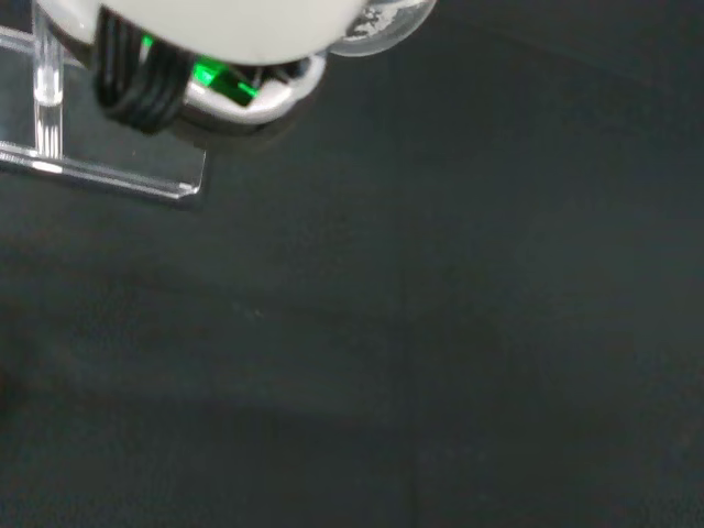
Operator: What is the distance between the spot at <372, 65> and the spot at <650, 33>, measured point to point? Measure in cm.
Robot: 38 cm
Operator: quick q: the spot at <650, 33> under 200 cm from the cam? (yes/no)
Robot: yes
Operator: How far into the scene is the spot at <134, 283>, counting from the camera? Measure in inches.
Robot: 15 in
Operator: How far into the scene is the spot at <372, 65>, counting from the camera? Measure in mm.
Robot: 576 mm
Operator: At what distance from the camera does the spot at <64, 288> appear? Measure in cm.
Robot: 38 cm
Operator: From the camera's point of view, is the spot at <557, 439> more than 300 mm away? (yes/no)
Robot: yes
